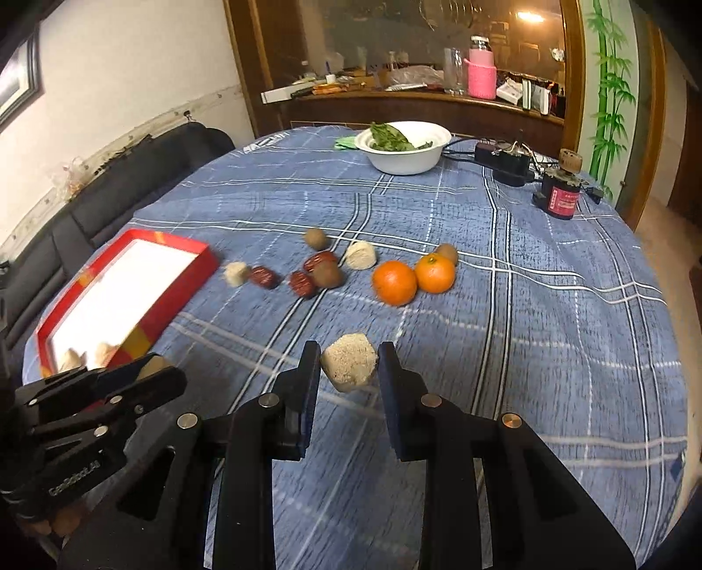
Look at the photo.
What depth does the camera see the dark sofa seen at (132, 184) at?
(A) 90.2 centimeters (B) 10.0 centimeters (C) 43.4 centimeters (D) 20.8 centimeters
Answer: A
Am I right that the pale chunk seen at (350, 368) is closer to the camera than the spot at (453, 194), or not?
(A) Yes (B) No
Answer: A
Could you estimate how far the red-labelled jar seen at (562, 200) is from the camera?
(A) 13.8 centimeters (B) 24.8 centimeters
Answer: B
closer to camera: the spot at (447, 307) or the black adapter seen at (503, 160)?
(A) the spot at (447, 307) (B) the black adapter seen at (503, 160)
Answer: A
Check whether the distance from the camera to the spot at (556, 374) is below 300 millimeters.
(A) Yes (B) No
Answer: A
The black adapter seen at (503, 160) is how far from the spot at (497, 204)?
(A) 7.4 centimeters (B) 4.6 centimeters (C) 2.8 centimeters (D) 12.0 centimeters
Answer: D
